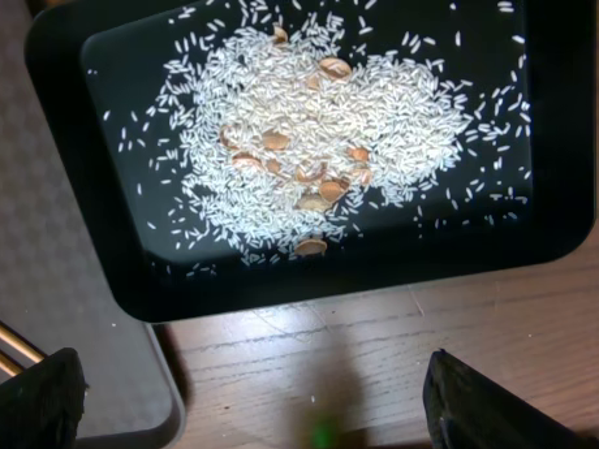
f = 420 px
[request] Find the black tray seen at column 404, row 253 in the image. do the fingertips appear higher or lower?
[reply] In the image, the fingertips appear lower than the black tray seen at column 404, row 253.
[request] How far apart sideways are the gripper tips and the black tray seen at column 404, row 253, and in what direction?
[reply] 9.7 cm right, more or less.
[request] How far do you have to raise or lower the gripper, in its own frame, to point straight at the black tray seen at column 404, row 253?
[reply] Go 5.1 cm down.
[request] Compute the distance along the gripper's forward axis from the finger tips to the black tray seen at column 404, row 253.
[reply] It's 16.5 cm.
